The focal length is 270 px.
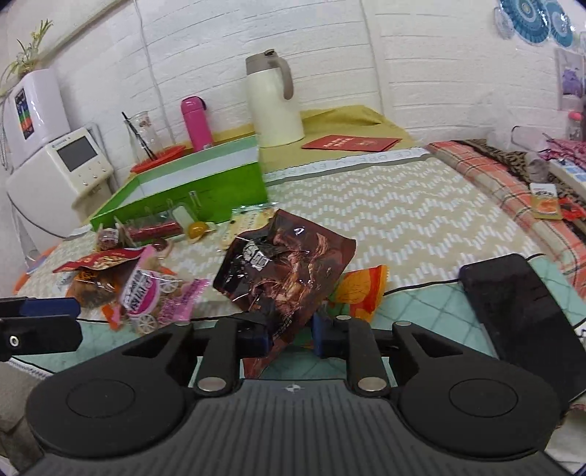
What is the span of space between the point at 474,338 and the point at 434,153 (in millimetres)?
677

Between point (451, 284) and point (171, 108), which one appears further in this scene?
point (171, 108)

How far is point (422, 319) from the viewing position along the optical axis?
16.6 centimetres

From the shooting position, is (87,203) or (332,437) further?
(87,203)

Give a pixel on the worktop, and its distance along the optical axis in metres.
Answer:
(403, 216), 0.276 metres

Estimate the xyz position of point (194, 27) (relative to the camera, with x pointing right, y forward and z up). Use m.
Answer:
(-0.295, 0.581, 0.622)

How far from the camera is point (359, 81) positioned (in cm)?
67.5

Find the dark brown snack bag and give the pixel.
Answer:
[282,263]

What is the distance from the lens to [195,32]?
1.934ft

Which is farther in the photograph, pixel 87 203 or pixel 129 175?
pixel 129 175

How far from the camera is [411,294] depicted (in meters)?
0.187

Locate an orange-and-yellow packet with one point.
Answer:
(362, 289)

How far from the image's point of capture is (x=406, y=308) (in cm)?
17.8

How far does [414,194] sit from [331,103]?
0.534 meters

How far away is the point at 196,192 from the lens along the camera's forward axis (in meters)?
0.331

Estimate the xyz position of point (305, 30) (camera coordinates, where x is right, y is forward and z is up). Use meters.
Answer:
(0.029, 0.596, 0.583)

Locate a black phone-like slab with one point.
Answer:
(527, 318)

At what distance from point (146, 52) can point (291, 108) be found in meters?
0.521

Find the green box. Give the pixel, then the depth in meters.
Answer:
(205, 190), 0.330 meters

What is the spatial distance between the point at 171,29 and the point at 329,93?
532mm

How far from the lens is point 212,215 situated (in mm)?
350

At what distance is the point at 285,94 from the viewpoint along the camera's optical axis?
0.582 meters
